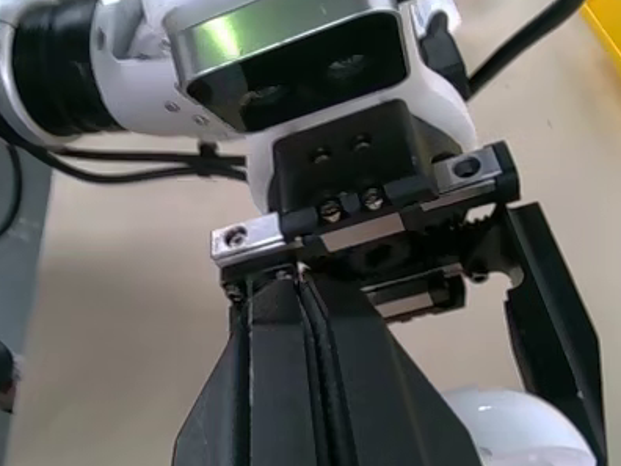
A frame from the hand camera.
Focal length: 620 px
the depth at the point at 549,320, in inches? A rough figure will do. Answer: 5 inches
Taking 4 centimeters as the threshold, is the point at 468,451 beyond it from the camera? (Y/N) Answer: Y
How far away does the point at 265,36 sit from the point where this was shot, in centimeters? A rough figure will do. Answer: 11 centimeters
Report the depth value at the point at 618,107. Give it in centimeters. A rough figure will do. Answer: 33 centimeters
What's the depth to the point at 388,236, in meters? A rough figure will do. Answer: 0.13 meters
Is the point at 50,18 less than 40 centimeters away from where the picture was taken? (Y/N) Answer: Y
